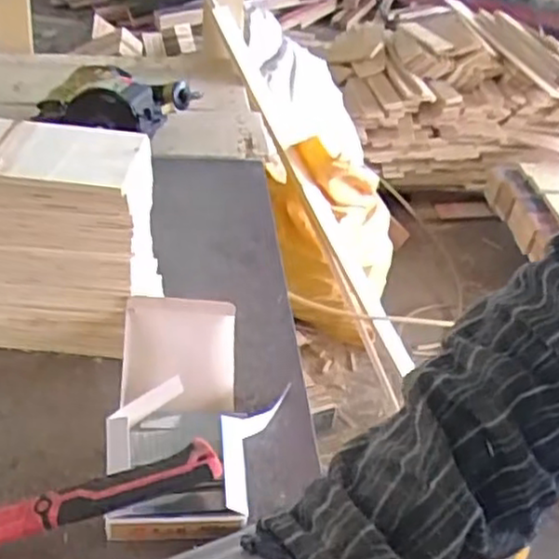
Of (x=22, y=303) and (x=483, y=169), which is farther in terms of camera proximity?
(x=483, y=169)

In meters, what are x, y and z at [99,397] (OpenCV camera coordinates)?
(-0.193, 0.127, 0.746)

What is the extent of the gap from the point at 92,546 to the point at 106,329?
24.8 cm

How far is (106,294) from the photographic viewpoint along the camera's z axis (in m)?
0.75

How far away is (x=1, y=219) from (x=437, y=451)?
0.53 metres

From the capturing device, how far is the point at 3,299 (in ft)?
2.50

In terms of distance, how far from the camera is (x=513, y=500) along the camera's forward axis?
36.7 centimetres

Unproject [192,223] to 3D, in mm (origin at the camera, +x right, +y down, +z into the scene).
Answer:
(-127, -81, 1032)

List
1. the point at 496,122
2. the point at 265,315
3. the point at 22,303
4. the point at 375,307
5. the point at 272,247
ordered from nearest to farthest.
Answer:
the point at 22,303 < the point at 265,315 < the point at 272,247 < the point at 375,307 < the point at 496,122

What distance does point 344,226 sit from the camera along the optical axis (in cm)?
170.3

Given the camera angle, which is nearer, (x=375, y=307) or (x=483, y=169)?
(x=375, y=307)

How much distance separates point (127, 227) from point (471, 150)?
2156mm

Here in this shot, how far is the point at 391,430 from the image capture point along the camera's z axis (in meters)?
0.38

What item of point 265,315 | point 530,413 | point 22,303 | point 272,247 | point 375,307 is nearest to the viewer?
point 530,413

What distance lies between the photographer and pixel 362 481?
14.30 inches

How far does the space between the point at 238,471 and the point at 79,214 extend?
299 millimetres

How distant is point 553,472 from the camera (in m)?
0.37

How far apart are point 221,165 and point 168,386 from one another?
60.6cm

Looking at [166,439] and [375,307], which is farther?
[375,307]

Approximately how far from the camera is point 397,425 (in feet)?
1.26

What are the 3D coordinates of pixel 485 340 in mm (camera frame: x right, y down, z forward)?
(116, 34, 391)

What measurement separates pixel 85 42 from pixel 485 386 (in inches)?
74.63

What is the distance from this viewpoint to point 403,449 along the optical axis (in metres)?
0.36
